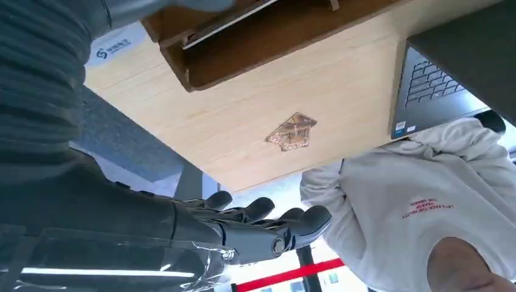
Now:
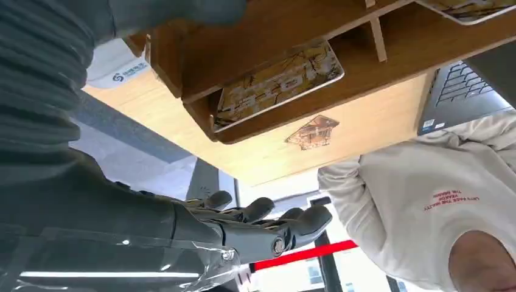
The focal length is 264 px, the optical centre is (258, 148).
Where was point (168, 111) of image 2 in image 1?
[151, 98]
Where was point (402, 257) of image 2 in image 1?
[382, 266]
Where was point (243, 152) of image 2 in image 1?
[224, 151]
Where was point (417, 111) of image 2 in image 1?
[389, 113]
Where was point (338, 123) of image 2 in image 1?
[315, 122]
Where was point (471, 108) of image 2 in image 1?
[438, 111]
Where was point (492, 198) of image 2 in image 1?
[465, 205]
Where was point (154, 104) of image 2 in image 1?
[137, 90]
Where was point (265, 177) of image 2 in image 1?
[247, 181]
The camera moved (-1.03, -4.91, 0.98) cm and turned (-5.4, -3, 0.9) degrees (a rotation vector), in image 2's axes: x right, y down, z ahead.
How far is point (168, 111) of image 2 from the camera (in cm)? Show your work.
Match in image 1: (151, 98)
Lens distortion: small
Without the rotation = (151, 98) rotated by (5.4, 3, -0.9) degrees = (164, 75)
Shift in y = 75 − 111 = -36 px
Pixels from centre = 75 − 148 = -73 px
Depth = (focal length × move down − pixels from centre × move ahead) / shift = (264 × (-4.91) − (-73) × 0.98) / (-36) = (-1296.24 − (-71.54)) / (-36) = -1224.7 / (-36) = 34.0 cm
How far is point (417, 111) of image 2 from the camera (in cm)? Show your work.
Match in image 1: (389, 113)
Lens distortion: small
Without the rotation = (389, 113) rotated by (5.4, 3, -0.9) degrees = (408, 84)
Shift in y = 84 − 111 = -27 px
Pixels from centre = 84 − 148 = -64 px
Depth = (focal length × move down − pixels from centre × move ahead) / shift = (264 × (-4.91) − (-64) × 0.98) / (-27) = (-1296.24 − (-62.72)) / (-27) = -1233.52 / (-27) = 45.7 cm
